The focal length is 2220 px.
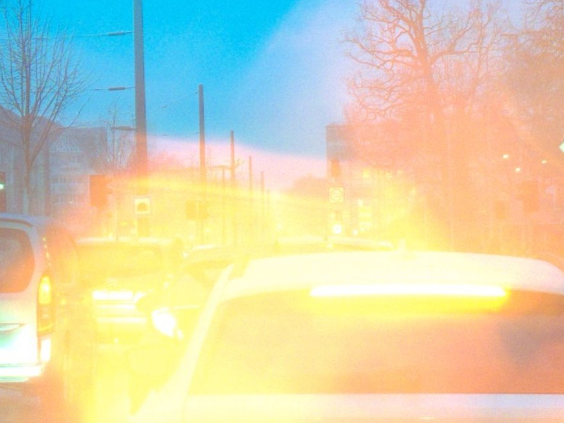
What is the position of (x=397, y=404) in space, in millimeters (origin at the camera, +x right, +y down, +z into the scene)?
(320, 531, 6148)

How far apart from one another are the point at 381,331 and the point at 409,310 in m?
0.10

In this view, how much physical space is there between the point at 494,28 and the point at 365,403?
1190 inches

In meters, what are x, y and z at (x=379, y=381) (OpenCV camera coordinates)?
(0.27, 0.47, 6.15)

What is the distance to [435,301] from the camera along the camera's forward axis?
6.35 m

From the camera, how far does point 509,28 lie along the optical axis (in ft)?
118

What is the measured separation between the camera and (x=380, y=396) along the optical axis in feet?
20.1

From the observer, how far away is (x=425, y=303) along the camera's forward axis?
20.7ft

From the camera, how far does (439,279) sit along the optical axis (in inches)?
251

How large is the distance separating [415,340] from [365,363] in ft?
0.50

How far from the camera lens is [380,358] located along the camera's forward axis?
615cm

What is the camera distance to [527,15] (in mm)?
35847

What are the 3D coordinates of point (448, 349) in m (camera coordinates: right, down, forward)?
(0.47, 0.38, 6.19)

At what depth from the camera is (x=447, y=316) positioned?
242 inches

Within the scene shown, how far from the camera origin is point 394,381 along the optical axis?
6173mm

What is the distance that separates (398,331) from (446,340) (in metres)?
0.14
